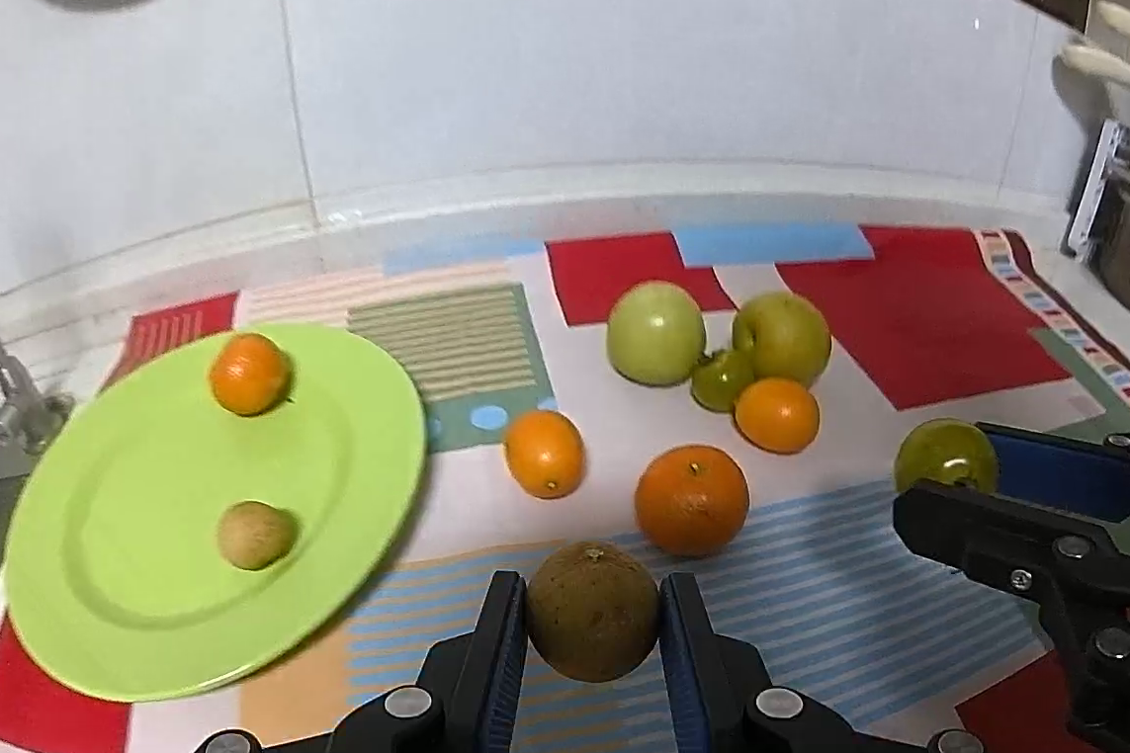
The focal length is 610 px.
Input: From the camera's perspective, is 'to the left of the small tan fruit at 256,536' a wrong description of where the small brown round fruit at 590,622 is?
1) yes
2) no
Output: 1
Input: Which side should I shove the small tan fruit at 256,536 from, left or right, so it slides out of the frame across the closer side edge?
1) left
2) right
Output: 2
